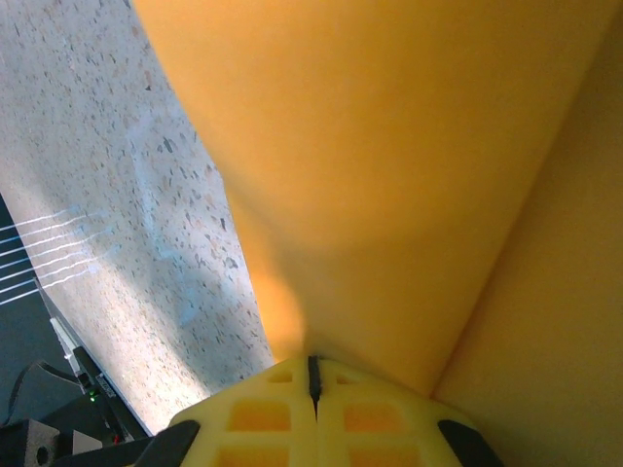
The distance between the lens and point x=131, y=100 is 11.6 centimeters.
The direct distance between point x=219, y=309 and point x=131, y=100 works out to 7.1 centimeters.
The distance from the camera to point x=325, y=316 is 8.1 centimeters.
Point x=219, y=309 is at a depth of 12.5 centimeters.
